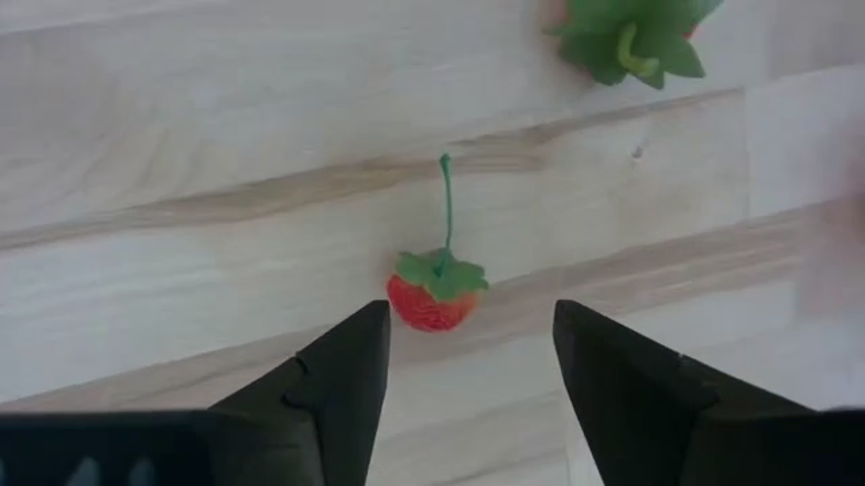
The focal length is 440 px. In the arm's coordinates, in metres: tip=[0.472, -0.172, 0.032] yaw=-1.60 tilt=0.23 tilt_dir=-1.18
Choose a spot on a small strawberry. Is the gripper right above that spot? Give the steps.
Small strawberry: at (433, 289)
Spot straight below the gripper: (458, 296)
Error right in the image ≈ -0.007 m
Error up in the image ≈ 0.003 m
Image right, in the arm's axes = (cos(yaw), sin(yaw)) = (cos(-1.60), sin(-1.60)) = (-0.029, -1.000)
Image up, in the arm's axes = (-sin(yaw), cos(yaw)) = (1.000, -0.029)
Move = error right · image right + error up · image up = -0.007 · (-0.029, -1.000) + 0.003 · (1.000, -0.029) = (0.003, 0.007) m
Target = tip + move = (0.472, -0.172) + (0.003, 0.007) = (0.475, -0.165) m
Distance to move = √(0.003² + 0.007²) = 0.008 m
Lined up (within 0.02 m)? 0.008 < 0.02, so yes
